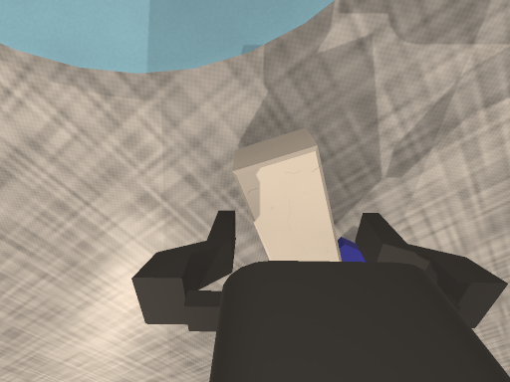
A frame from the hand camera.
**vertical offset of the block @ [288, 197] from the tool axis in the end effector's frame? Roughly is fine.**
up by 22 millimeters

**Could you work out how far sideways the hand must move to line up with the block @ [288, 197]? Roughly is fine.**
left by 7 millimeters

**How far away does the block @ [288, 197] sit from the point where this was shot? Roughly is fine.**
106 millimeters

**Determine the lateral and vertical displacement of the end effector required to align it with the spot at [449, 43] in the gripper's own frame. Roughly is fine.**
right by 57 millimeters; up by 79 millimeters

